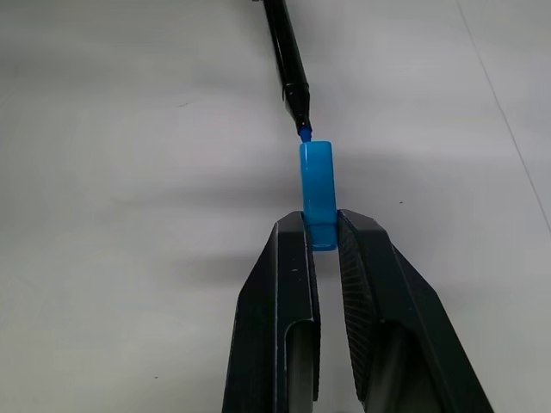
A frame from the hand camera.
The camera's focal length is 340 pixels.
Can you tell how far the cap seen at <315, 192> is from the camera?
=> 10.0 cm
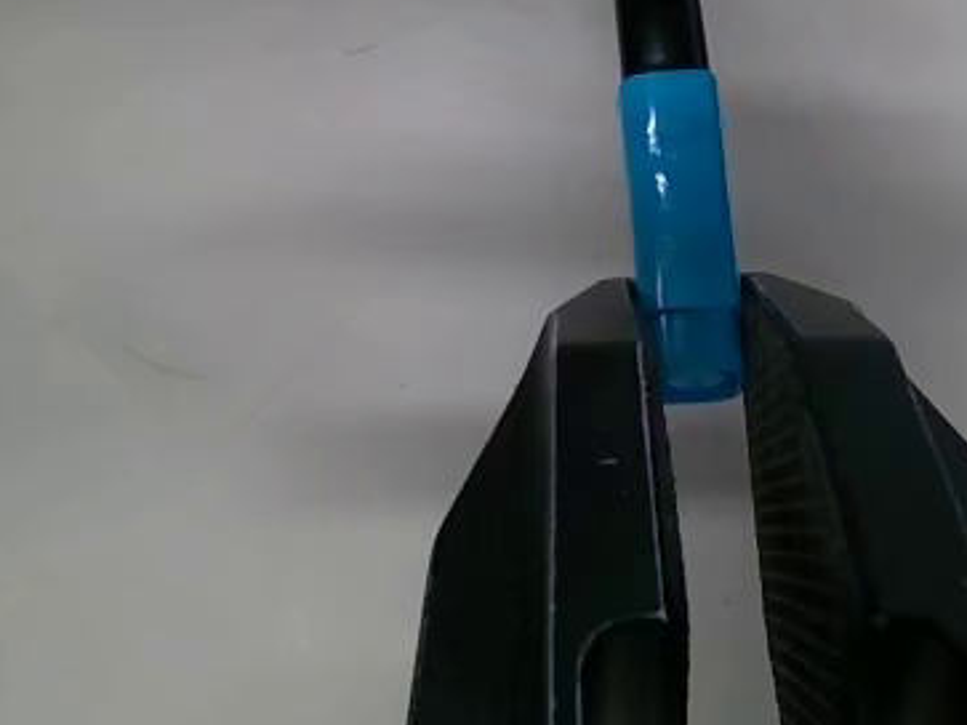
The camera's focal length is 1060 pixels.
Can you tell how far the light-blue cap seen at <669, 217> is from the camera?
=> 9.9 cm
